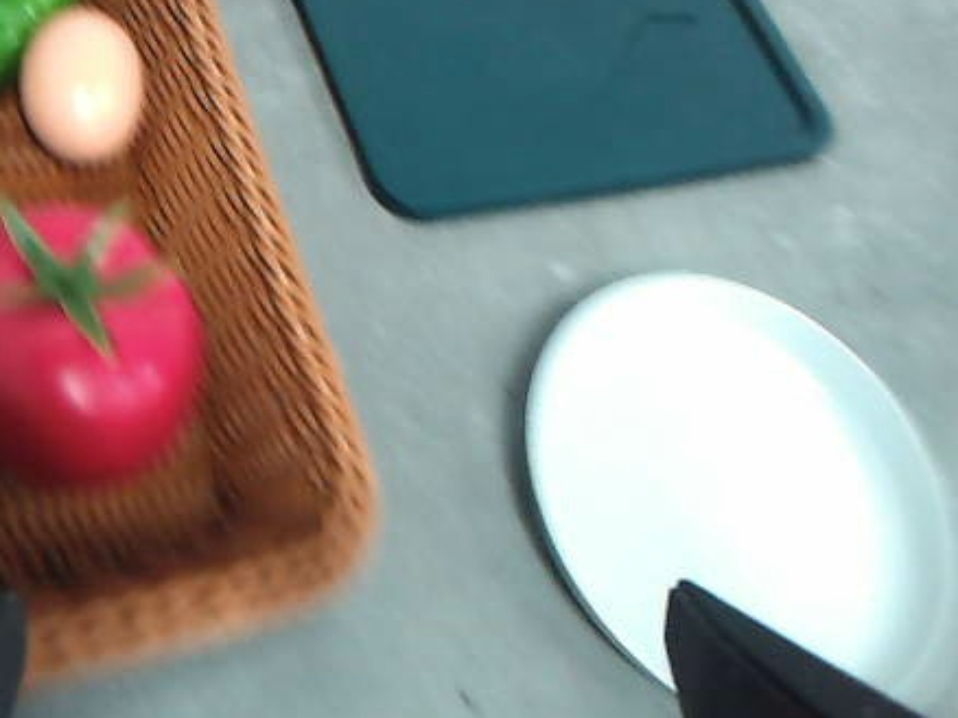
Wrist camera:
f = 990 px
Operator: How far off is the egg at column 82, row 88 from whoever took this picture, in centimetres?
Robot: 35.4cm
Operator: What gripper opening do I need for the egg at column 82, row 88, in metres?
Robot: 0.045m
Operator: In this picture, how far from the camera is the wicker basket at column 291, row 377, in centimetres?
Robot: 31.6cm
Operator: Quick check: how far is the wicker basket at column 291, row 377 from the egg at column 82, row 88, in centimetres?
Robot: 13.4cm
